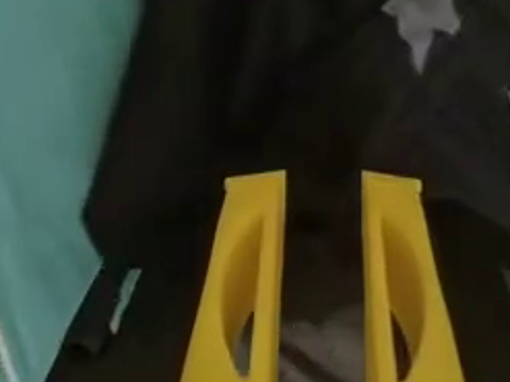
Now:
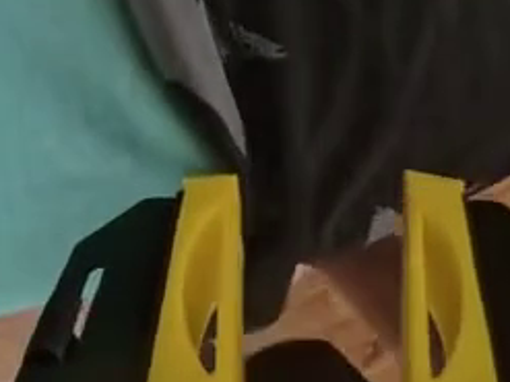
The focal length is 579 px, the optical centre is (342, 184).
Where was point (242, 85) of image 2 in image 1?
out of view
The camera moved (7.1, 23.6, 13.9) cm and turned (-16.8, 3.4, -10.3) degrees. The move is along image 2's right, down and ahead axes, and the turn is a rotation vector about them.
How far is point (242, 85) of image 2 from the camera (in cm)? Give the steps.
In image 1: out of view, so can't triangulate
Estimated depth ≈ 17.6 cm
